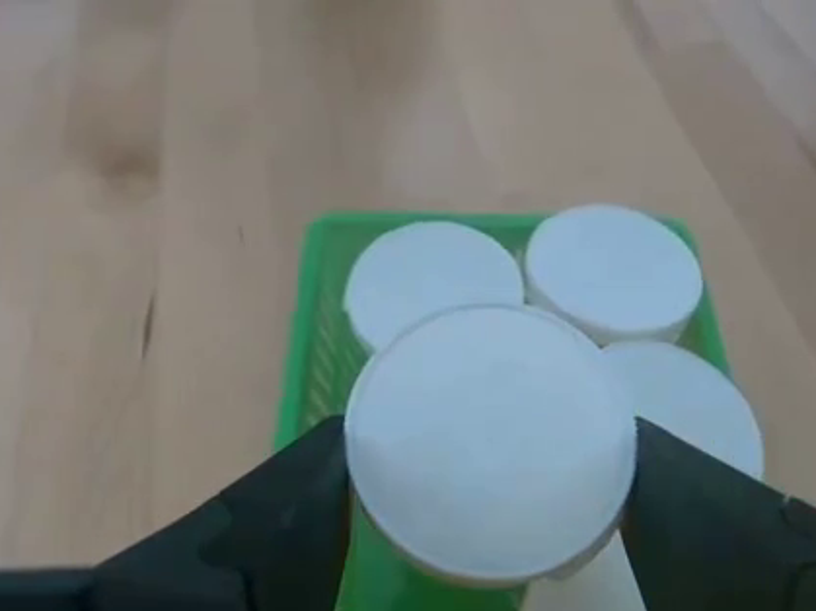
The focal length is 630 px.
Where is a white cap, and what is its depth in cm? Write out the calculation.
Location: (489, 431)
Endpoints: (423, 321), (557, 569)
Span in the image = √((557 - 423)² + (569 - 321)²) = 282 px
True span ≈ 4.4 cm
Distance from the camera = focal length · true span / span in the image = 630 · 4.4 / 282 = 9.8 cm
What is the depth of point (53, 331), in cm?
23.7
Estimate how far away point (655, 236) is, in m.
0.170
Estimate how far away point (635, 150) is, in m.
0.281
